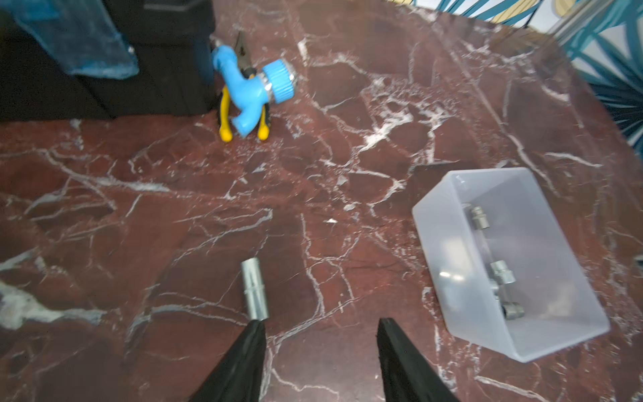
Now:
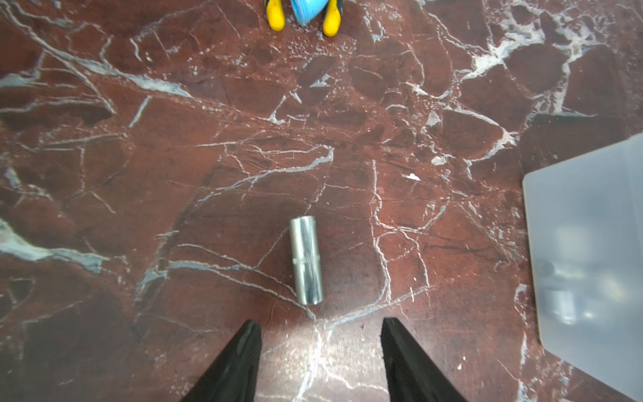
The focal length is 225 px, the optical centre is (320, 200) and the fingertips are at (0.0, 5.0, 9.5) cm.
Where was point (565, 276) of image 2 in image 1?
[446, 275]
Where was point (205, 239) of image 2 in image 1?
[179, 287]
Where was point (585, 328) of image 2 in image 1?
[471, 312]
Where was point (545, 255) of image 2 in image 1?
[434, 261]
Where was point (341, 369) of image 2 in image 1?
[289, 375]
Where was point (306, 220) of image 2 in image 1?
[252, 260]
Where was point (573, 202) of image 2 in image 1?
[446, 220]
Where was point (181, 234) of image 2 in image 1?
[161, 286]
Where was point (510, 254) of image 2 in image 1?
[413, 265]
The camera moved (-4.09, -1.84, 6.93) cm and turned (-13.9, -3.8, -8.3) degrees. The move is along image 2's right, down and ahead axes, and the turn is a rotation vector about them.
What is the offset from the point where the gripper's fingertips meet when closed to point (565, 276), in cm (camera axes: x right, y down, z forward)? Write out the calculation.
Match in image 1: (446, 275)
Lens distortion: small
Without the rotation = (446, 275) rotated by (13.9, 3.8, 8.3) degrees = (450, 237)
Disparity in x = 450 − 565 = -115 px
Pixels from centre = 450 − 320 = 130 px
Depth = (focal length × move right − pixels from centre × move ahead) / disparity = (225 × (-4.09) − 130 × 6.93) / (-115) = (-920.25 − 900.9) / (-115) = -1821.15 / (-115) = 15.8 cm
Right of the camera ≈ 17.3 cm
Down from the camera ≈ 5.0 cm
Offset = (right, down, depth) − fingertips = (17.3, 5.0, 15.8) − (0.0, 5.0, 9.5) = (17.3, 0.0, 6.3) cm
If I closed now, would that point be between the fingertips? no
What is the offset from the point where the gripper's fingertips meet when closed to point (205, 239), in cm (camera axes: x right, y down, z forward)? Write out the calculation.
Match in image 1: (179, 287)
Lens distortion: small, but non-square pixels can throw off triangulation
Depth ≈ 13.6 cm
Right of the camera ≈ -7.0 cm
Down from the camera ≈ 2.2 cm
Offset = (right, down, depth) − fingertips = (-7.0, 2.2, 13.6) − (0.0, 5.0, 9.5) = (-7.0, -2.8, 4.1) cm
If I closed now, would that point be between the fingertips? no
